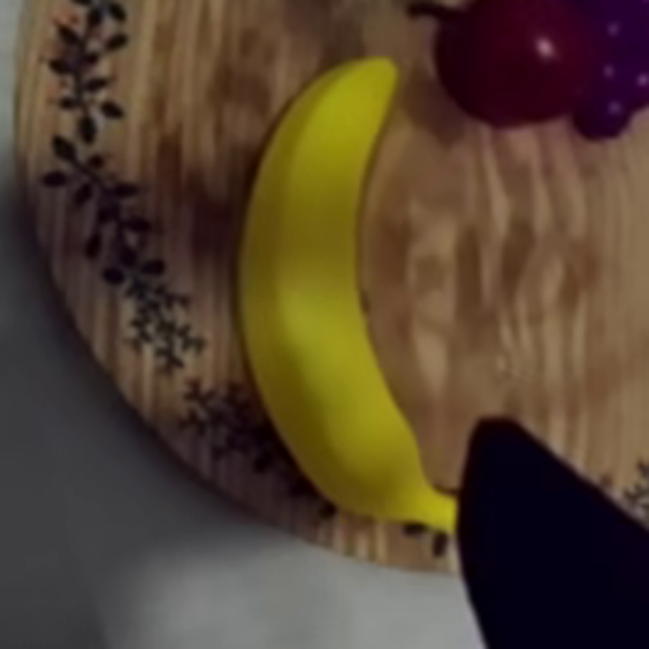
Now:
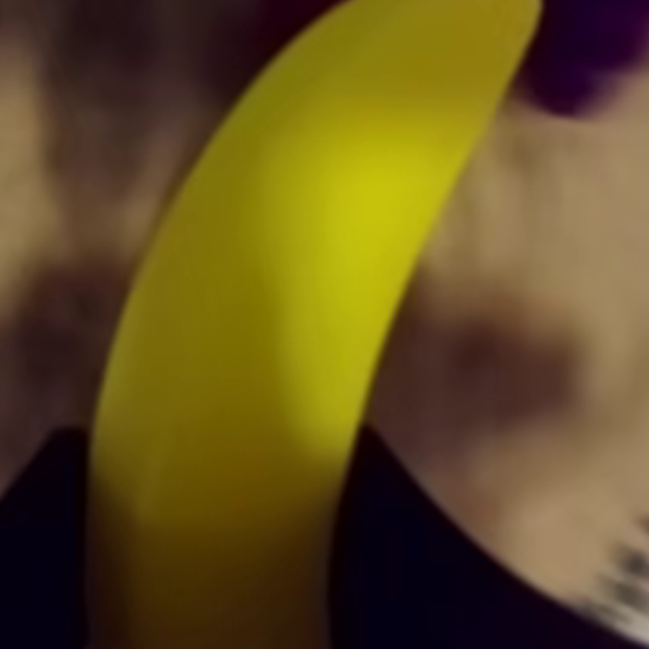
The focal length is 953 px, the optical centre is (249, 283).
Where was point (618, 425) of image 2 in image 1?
out of view
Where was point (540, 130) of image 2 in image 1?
[598, 156]
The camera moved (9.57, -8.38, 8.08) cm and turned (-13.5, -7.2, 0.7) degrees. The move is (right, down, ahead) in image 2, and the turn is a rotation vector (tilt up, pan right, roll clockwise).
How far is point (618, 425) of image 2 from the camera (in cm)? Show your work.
Same point in image 1: out of view, so can't triangulate
Estimated depth ≈ 20.3 cm
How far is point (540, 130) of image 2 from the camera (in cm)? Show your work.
Same point in image 1: (598, 156)
Lens distortion: too large to triangulate
Estimated depth ≈ 19.8 cm
